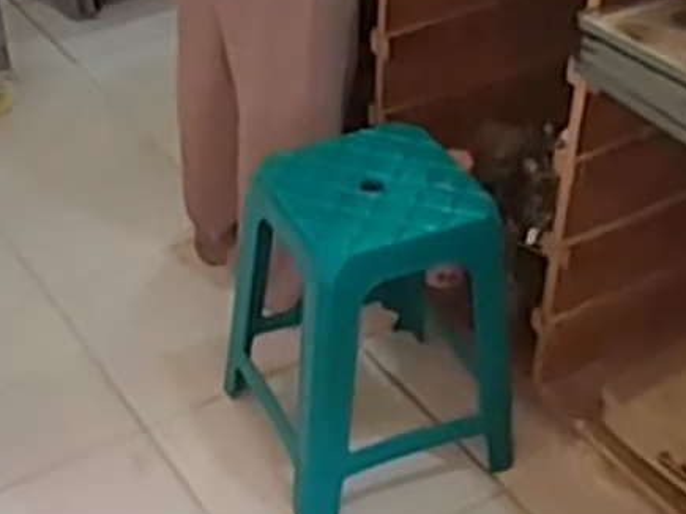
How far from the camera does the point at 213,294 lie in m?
2.056

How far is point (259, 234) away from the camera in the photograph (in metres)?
1.695

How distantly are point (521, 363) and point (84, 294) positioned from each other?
0.783 meters

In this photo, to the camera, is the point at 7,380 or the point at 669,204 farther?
the point at 7,380

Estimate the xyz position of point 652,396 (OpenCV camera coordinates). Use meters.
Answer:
(0.442, 0.202, 1.765)

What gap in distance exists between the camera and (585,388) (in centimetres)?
179.2

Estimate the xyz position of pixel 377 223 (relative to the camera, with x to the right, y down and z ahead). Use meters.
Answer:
(0.043, -0.044, 1.541)

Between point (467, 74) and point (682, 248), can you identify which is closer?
point (682, 248)

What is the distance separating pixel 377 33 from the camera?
186.5 centimetres

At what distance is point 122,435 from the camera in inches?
72.08

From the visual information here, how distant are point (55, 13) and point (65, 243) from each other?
2.812 ft

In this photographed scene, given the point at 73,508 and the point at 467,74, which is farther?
the point at 467,74

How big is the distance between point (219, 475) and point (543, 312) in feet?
1.758

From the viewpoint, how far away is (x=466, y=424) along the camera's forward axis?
176.6 centimetres

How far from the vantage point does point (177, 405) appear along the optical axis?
1874 millimetres

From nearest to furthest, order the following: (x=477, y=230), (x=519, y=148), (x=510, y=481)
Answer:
(x=477, y=230) < (x=510, y=481) < (x=519, y=148)

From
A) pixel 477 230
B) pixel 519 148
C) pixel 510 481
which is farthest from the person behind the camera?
pixel 519 148

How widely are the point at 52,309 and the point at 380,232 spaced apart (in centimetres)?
78.5

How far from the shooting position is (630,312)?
173.4cm

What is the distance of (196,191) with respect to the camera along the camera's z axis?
209.0 centimetres

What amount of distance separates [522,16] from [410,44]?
18.4cm

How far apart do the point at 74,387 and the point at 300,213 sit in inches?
23.65

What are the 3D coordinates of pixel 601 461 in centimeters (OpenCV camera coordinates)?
(37.6, 30.0, 178.4)
